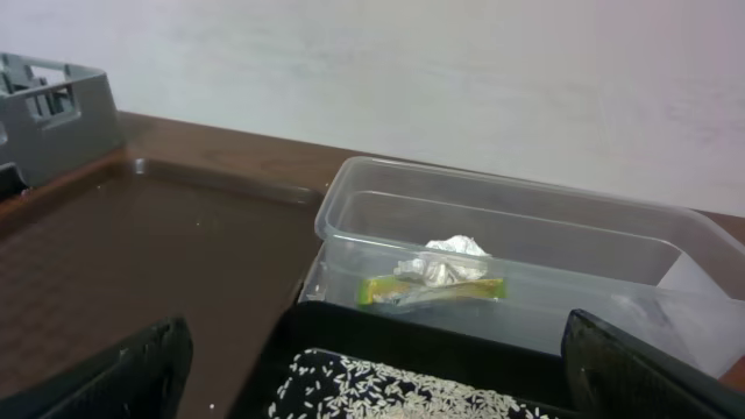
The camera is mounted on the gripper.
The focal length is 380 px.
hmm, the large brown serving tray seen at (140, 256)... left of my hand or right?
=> left
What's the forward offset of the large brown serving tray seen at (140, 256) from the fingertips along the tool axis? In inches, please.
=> ~8.9 in
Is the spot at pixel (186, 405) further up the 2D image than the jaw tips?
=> no
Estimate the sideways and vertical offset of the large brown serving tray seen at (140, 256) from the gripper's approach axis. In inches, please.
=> left by 8.4 in, then down by 4.5 in
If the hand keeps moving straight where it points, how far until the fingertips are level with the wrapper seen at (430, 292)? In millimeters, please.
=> ~171 mm
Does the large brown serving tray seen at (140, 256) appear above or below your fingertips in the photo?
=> above
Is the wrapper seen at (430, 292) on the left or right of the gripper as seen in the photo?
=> right
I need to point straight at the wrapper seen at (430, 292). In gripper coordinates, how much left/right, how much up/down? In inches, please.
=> right by 1.8 in, then down by 4.4 in
